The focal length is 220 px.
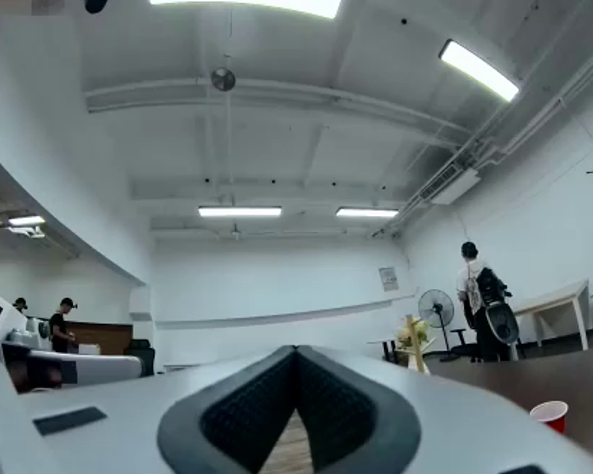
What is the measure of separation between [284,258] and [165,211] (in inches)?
93.01

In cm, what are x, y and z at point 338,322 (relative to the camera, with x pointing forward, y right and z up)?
(402.4, 82.3, -168.2)

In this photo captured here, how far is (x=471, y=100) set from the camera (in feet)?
7.410

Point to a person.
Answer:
(473,291)

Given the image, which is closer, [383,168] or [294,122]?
[294,122]

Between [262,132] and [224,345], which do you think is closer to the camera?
[262,132]

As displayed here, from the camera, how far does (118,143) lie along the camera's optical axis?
2.207 meters

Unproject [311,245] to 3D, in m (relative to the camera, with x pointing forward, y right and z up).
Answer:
(4.532, 0.316, -0.184)

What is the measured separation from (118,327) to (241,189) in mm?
3256

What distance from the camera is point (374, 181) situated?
144.34 inches

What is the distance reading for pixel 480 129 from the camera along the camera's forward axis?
2082 millimetres

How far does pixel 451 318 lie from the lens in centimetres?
333.3

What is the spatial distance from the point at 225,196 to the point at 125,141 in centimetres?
160.4

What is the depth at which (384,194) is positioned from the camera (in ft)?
12.975

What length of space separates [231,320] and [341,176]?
10.293 feet

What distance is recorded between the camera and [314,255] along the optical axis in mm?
4452

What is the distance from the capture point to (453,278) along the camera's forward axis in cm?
355.1

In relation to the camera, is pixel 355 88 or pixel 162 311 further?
pixel 162 311
